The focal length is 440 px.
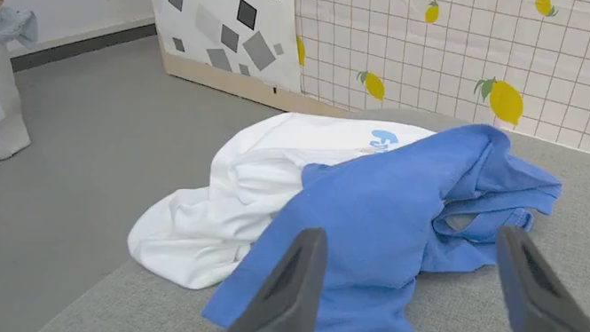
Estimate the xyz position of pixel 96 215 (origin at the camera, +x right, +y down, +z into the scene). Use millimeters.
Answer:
(-408, 106, 1010)

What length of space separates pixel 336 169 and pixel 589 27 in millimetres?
799

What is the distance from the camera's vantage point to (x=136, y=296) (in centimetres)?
31.4

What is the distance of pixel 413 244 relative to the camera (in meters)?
0.23

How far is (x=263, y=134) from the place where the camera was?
35.3 cm

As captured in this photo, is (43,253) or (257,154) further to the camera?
(43,253)

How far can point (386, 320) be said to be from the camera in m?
0.23

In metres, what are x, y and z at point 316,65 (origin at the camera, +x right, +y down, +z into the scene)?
(0.061, -0.274, 1.234)

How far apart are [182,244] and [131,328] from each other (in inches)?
2.55

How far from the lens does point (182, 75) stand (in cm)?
160.8

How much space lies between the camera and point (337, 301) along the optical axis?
238mm

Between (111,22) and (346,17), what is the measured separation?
1.17m

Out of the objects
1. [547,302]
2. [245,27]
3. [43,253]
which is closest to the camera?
[547,302]

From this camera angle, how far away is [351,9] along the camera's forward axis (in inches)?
43.03

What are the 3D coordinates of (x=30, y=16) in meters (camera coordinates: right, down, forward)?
(-0.632, -0.360, 1.241)

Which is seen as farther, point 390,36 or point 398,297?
point 390,36

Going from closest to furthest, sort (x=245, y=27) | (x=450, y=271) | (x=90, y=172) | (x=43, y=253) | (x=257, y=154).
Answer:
(x=450, y=271) < (x=257, y=154) < (x=43, y=253) < (x=90, y=172) < (x=245, y=27)

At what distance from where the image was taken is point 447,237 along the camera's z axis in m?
0.28

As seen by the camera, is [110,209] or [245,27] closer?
[110,209]

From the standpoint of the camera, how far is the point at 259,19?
1281 mm

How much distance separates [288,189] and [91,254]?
0.71 metres

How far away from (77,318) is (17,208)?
2.827ft

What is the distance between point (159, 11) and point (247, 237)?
4.530ft
